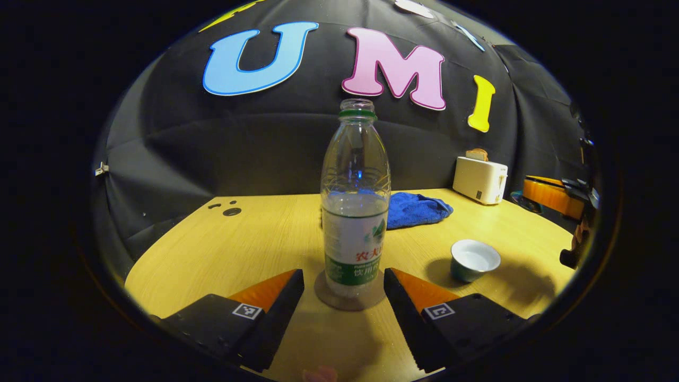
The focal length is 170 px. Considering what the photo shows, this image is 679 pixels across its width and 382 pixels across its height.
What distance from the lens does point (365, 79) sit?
33.9 cm

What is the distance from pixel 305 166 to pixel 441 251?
39.8 centimetres

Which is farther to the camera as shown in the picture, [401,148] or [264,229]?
[401,148]

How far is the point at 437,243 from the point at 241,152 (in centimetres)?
52.2

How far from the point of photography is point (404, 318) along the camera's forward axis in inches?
3.16

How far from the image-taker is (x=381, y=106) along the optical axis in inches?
15.50

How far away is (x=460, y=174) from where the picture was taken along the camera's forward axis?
0.552 meters

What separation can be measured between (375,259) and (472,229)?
31.8cm

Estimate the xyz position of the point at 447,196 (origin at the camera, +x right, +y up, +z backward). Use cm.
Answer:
(37.2, -0.9, -53.6)

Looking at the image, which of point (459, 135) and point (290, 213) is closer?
point (290, 213)

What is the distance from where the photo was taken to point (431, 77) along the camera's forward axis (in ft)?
1.167

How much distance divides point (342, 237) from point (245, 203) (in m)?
0.418

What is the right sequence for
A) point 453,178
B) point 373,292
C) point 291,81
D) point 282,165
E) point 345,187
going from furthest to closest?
point 453,178 > point 282,165 > point 291,81 > point 373,292 > point 345,187

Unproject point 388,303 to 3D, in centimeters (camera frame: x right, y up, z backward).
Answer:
(5.2, -14.4, -15.7)

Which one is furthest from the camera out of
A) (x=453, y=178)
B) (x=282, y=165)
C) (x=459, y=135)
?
(x=453, y=178)

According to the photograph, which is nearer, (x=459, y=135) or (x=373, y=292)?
(x=373, y=292)

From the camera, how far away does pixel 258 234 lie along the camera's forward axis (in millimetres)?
302

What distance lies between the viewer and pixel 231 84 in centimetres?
26.5

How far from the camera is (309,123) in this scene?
38.6cm

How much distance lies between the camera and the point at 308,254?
25.7 cm

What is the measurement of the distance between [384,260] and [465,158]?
21.54 inches

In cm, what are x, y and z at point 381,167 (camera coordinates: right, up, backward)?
(2.8, 2.2, -12.3)

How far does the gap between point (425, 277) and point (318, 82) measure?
1.616ft
